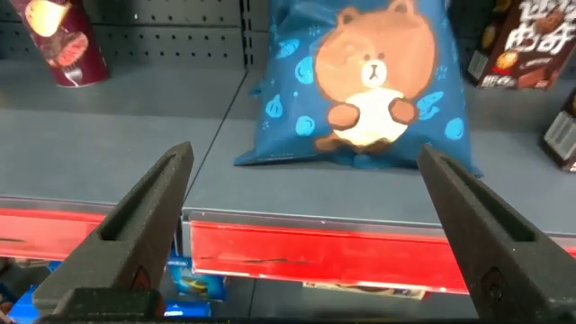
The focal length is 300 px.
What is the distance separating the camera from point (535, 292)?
0.06m

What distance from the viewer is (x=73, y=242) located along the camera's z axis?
22.6cm

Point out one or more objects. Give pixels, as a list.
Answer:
- red strip (361, 256)
- blue bear-print bag (365, 81)

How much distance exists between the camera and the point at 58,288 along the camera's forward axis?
0.06m

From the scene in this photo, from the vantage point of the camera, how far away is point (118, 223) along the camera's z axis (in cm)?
8.1

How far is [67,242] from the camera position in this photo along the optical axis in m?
0.23

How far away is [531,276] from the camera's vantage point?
0.07 metres
